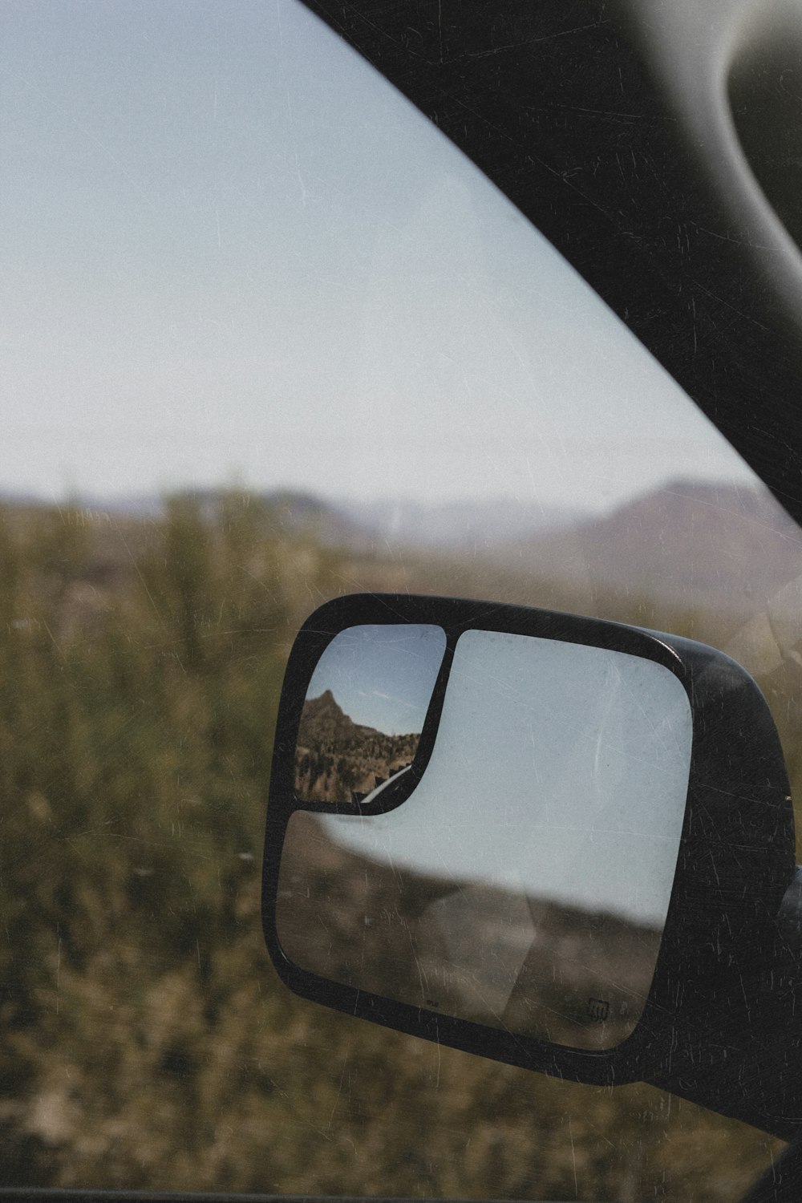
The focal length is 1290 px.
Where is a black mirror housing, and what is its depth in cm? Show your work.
Pixel: (706, 854)
Edges: (284, 695), (775, 937)
Span in pixels = sqrt((775 - 284)**2 + (937 - 695)**2) = 547 px
True span ~ 24.7 cm
Depth = focal length * true span / span in pixels = 1290 * 24.7 / 547 = 58.3 cm
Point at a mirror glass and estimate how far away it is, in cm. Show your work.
Pixel: (512, 847)
Edges: (375, 991), (671, 674)
Span in pixels = sqrt((671 - 375)**2 + (991 - 674)**2) = 434 px
True span ~ 20.9 cm
Depth = focal length * true span / span in pixels = 1290 * 20.9 / 434 = 62.1 cm
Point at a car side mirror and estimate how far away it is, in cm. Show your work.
Pixel: (520, 829)
Edges: (274, 760), (779, 901)
Span in pixels = sqrt((779 - 274)**2 + (901 - 760)**2) = 524 px
True span ~ 25.2 cm
Depth = focal length * true span / span in pixels = 1290 * 25.2 / 524 = 62.0 cm
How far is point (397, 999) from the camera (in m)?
0.65
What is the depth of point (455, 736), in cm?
61.9
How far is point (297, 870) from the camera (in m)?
0.66
